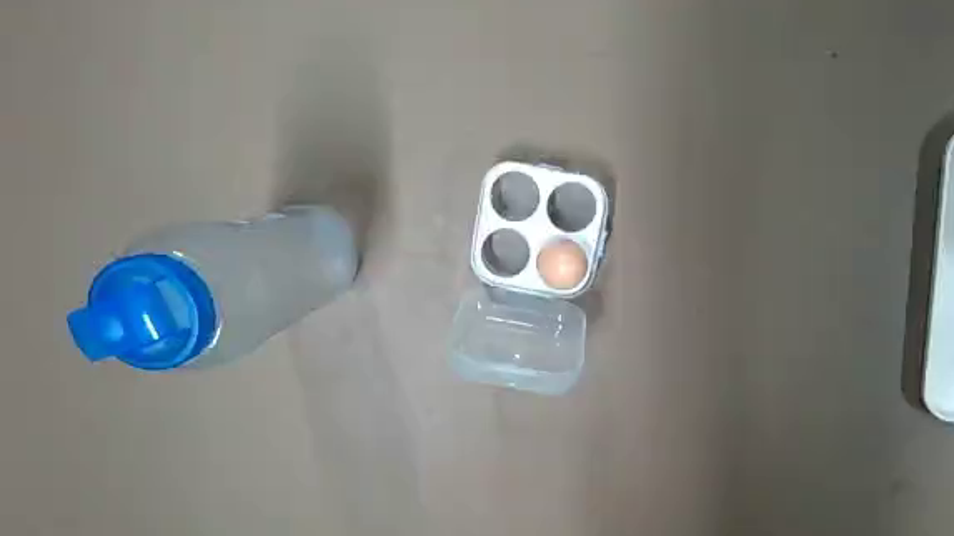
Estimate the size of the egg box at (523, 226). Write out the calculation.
Physical span ~ 11.0 cm
Opposite edges: (477, 219), (606, 240)
Span in pixels = sqrt((606 - 477)**2 + (240 - 219)**2) = 131 px
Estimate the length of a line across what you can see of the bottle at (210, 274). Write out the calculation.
Physical span ~ 8.6 cm
Opposite edges: (203, 223), (223, 361)
Span in pixels = sqrt((223 - 203)**2 + (361 - 223)**2) = 139 px
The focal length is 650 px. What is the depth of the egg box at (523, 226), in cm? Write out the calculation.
Distance from the camera = focal length * physical span / span in pixels = 650 * 11.0 / 131 = 54.6 cm
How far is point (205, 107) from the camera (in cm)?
54.3
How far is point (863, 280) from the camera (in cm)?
56.7
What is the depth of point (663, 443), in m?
0.618
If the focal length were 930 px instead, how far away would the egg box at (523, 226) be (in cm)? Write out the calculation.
Distance from the camera = focal length * physical span / span in pixels = 930 * 11.0 / 131 = 78.1 cm
